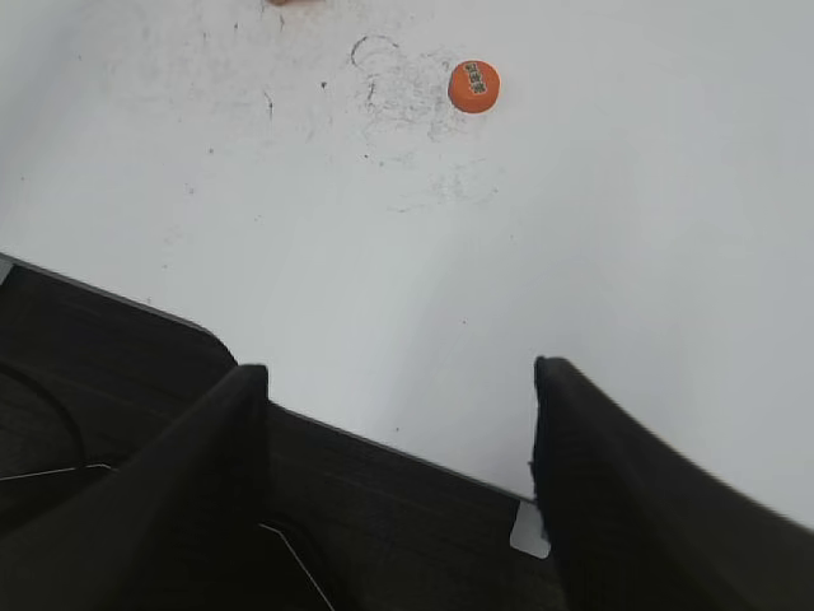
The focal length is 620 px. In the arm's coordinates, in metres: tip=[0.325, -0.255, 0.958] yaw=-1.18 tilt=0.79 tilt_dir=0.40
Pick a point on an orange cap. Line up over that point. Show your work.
Orange cap: at (476, 82)
Where the gripper would land: (400, 508)
Error right in the image ≈ 0.045 m
Error up in the image ≈ 0.215 m
Image right, in the arm's axes = (cos(yaw), sin(yaw)) = (cos(-1.18), sin(-1.18)) = (0.381, -0.925)
Image up, in the arm's axes = (-sin(yaw), cos(yaw)) = (0.925, 0.381)
Move = error right × image right + error up × image up = 0.045 × (0.381, -0.925) + 0.215 × (0.925, 0.381) = (0.216, 0.040) m
Target = tip + move = (0.325, -0.255) + (0.216, 0.040) = (0.541, -0.215) m
Distance to move = √(0.216² + 0.040²) = 0.220 m
Lined up before moving (within 0.02 m)? 0.220 ≥ 0.02, so no
